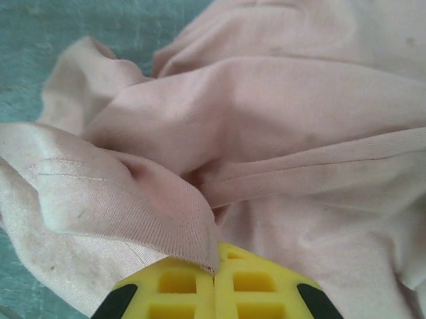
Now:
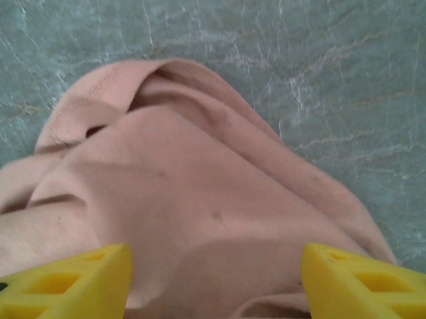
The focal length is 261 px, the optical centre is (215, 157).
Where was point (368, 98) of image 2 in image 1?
out of view
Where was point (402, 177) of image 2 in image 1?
out of view
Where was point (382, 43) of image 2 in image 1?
out of view
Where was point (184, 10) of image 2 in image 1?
out of view
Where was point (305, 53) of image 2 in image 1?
out of view
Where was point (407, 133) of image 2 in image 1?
out of view
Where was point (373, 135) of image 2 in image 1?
out of view
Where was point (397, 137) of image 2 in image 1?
out of view
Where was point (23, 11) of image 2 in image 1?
out of view
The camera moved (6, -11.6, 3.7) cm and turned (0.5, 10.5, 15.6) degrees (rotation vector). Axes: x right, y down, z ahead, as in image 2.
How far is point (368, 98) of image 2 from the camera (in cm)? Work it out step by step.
Same point in image 1: out of view, so can't triangulate
Depth ≈ 15.0 cm
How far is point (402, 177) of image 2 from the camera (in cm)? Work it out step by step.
Same point in image 1: out of view, so can't triangulate
Depth ≈ 15.1 cm
